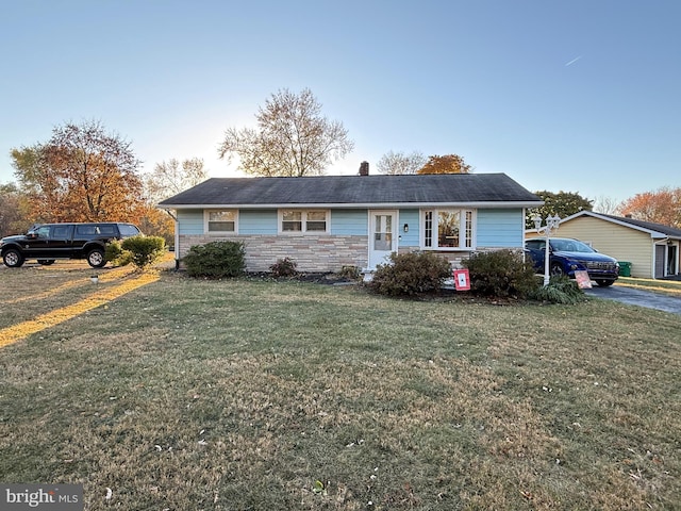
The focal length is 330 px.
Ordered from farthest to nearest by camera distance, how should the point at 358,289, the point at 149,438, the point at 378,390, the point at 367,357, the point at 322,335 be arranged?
the point at 358,289 → the point at 322,335 → the point at 367,357 → the point at 378,390 → the point at 149,438

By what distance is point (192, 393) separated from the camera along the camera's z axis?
3.16 metres

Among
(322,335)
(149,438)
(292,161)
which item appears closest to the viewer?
(149,438)

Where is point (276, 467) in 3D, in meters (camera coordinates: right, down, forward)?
(-0.42, 1.37, 2.15)

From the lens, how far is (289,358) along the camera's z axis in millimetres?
4074

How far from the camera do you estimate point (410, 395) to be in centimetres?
318

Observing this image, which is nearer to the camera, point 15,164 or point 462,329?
point 462,329

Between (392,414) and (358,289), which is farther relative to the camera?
(358,289)

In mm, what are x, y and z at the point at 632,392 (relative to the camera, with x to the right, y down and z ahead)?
(2982, 1396, 3396)

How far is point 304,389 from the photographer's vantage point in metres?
3.25

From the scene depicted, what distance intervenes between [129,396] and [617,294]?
41.1 ft

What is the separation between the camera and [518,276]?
8031 mm

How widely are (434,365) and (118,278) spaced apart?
1059cm

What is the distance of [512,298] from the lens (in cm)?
838

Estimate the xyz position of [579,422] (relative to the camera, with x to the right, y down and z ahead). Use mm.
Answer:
(2008, 1400, 2797)

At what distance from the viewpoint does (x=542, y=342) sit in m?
4.99

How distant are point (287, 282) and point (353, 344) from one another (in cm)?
621

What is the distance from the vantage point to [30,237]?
13.7 m

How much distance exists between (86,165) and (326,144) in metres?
17.1

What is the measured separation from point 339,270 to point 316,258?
981 millimetres

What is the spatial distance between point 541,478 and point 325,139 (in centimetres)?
2805

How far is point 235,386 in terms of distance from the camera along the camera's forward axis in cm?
329

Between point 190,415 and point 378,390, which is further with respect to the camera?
point 378,390
